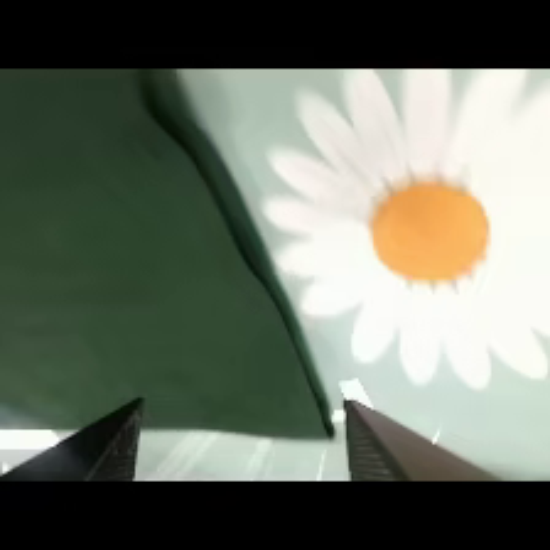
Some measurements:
Q: Work out whether the surface at (33,187) or the surface at (398,111) is the more distant one.
A: the surface at (33,187)
Q: Camera distance of the surface at (389,232)? Use centimeters.
A: 20.3 centimetres
Q: What's the extra depth of the surface at (249,391) beyond the surface at (421,450)? Use centimeters.
A: 13.8 centimetres
Q: Need depth of the surface at (450,457) from the camera. Use centimeters.
A: 14.5 centimetres
Q: In this picture, how far from the camera is the surface at (342,232)? Use centimeters.
A: 21.2 centimetres
Q: Length of the straight line joining the surface at (249,391) and the surface at (389,232)? Use centimeters.
A: 12.0 centimetres
Q: How far from the surface at (398,111) is the surface at (342,232)? Use centimeters.
A: 4.7 centimetres
Q: Find the distance between the surface at (450,457) and the surface at (33,187). Use centimeters.
A: 23.3 centimetres
